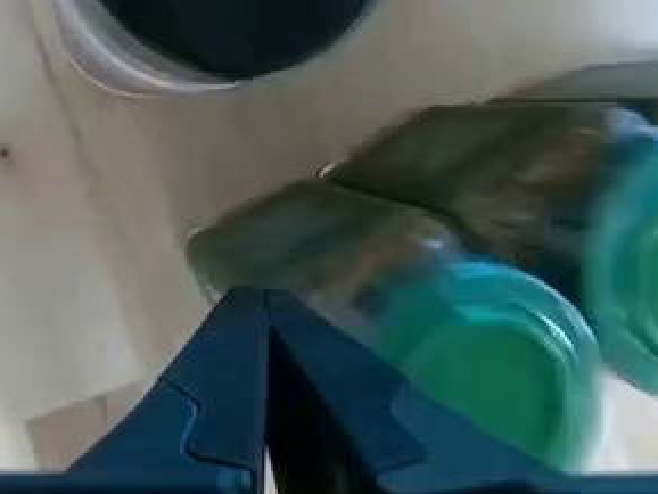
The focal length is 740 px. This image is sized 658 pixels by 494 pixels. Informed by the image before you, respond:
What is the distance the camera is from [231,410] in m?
0.069

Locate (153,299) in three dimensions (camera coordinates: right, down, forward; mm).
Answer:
(-61, 18, 250)

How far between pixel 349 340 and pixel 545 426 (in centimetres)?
4.9

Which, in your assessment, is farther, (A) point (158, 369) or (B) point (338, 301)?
(A) point (158, 369)

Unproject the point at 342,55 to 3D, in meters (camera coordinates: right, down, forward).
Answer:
(0.004, -0.067, 0.260)

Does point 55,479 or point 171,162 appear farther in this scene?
point 171,162

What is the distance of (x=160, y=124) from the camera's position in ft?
0.788

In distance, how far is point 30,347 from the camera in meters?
0.238

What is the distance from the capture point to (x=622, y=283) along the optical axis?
0.421ft

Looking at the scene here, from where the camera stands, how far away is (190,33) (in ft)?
0.297

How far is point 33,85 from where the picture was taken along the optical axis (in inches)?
8.77

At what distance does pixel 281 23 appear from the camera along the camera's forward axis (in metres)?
0.094

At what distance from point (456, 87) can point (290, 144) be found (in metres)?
0.066

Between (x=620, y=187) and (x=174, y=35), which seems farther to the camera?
(x=620, y=187)

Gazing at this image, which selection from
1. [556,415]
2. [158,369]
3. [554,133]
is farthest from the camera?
[158,369]

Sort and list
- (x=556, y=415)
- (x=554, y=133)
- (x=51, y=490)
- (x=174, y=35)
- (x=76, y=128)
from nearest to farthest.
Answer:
(x=51, y=490), (x=174, y=35), (x=556, y=415), (x=554, y=133), (x=76, y=128)

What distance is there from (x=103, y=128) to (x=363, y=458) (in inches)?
7.66

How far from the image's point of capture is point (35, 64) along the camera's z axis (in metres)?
0.222

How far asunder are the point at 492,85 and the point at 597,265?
0.552 feet

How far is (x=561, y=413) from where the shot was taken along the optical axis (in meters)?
0.123

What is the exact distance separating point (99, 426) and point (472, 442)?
21.1 cm

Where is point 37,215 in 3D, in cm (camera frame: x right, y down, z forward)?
(-9.6, -1.0, 23.1)

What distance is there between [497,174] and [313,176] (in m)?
0.114
